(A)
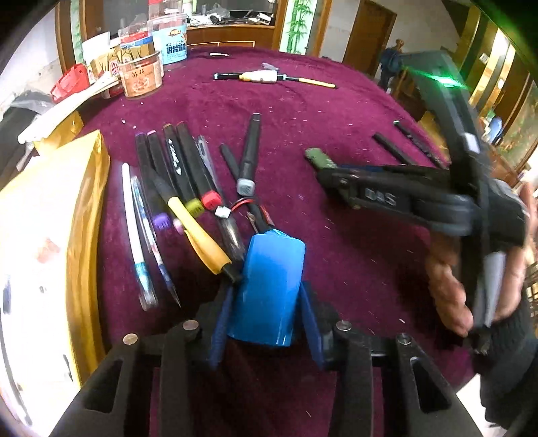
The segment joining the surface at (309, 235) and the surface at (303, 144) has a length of 12 cm.
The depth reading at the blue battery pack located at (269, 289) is 11 cm.
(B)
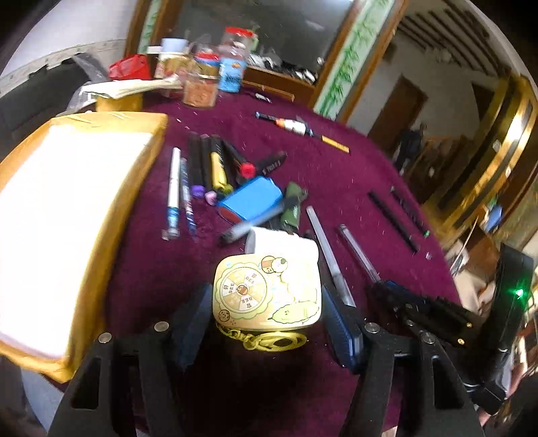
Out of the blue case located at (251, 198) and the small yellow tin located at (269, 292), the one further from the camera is the blue case.
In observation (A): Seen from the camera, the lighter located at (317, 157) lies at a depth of 20 cm.
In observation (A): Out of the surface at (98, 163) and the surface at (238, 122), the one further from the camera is the surface at (238, 122).
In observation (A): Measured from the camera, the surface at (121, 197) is 16 cm away.
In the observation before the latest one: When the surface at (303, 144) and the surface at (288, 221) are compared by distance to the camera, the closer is the surface at (288, 221).
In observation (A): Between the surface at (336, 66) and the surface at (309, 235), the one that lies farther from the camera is the surface at (336, 66).
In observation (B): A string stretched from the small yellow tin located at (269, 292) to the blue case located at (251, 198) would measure 12 cm.
